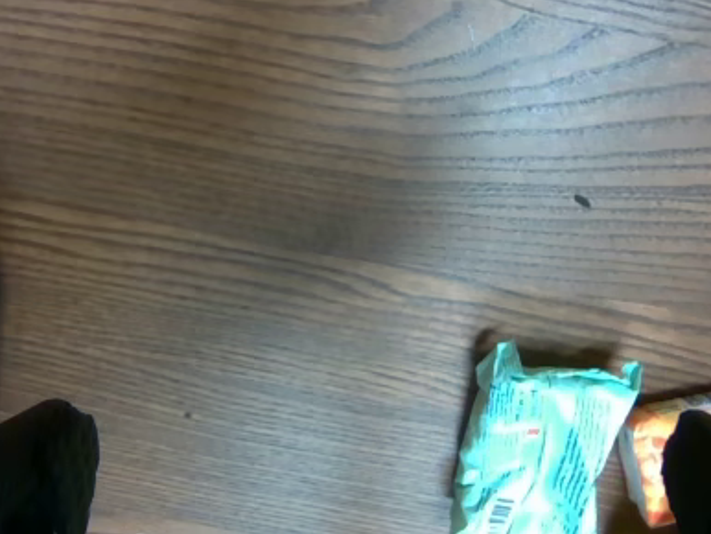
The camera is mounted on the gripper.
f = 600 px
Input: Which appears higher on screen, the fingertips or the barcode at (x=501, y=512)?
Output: The fingertips.
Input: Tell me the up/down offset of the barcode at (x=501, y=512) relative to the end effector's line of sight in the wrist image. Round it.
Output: 18 cm down.
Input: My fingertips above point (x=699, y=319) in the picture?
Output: No.
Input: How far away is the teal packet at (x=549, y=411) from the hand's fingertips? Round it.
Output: Approximately 19 cm.
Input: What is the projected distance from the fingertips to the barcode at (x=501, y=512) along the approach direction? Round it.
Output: Approximately 13 cm.
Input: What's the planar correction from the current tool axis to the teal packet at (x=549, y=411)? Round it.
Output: 8 cm right, then 12 cm down.
